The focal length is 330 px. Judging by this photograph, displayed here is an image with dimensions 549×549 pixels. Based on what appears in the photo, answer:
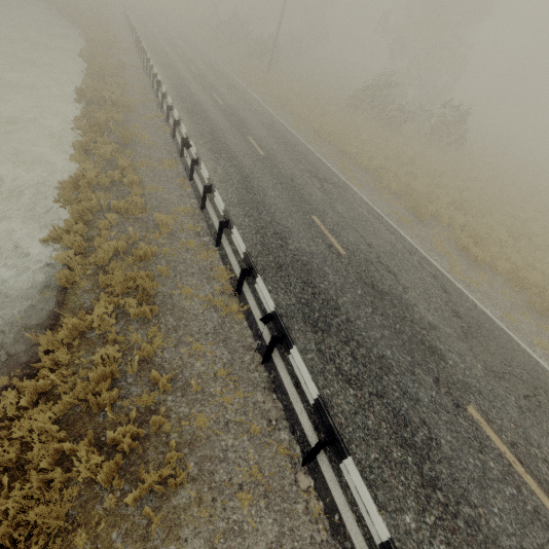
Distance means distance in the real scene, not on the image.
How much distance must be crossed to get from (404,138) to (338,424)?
25.1 meters

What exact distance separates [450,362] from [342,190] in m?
8.89

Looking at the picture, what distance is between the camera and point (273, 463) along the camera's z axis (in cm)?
535

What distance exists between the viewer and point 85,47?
22.0m

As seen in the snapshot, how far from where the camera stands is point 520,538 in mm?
5264

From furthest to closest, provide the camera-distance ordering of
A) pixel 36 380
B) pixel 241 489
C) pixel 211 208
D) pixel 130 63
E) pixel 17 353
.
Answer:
pixel 130 63 > pixel 211 208 > pixel 17 353 > pixel 36 380 > pixel 241 489

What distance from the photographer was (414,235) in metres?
13.5

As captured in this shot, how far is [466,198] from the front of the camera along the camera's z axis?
18527mm

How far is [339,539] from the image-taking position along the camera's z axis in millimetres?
4738

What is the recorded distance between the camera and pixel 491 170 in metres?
24.7

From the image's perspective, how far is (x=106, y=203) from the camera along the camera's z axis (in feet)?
30.9

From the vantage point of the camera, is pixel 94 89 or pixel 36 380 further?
pixel 94 89

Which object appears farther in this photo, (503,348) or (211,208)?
(211,208)

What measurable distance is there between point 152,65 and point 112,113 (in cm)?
824

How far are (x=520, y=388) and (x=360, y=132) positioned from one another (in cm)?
2068

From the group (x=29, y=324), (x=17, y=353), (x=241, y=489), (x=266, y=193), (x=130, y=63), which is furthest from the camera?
(x=130, y=63)

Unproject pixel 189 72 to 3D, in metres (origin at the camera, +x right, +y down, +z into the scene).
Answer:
(-6.40, -15.04, 24.73)

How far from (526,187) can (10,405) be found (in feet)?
96.2

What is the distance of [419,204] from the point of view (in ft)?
50.3

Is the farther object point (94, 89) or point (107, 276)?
point (94, 89)
